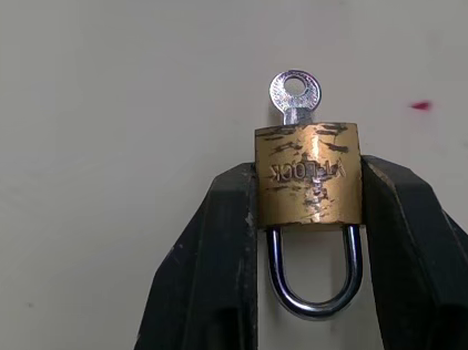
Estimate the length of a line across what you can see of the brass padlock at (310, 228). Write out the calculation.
True span ≈ 5.7 cm
Edge pixels: (304, 73), (315, 319)
Span in pixels = sqrt((315 - 304)^2 + (319 - 73)^2) = 246 px
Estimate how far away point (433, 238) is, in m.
0.07
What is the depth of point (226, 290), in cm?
6.3
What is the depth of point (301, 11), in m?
0.13
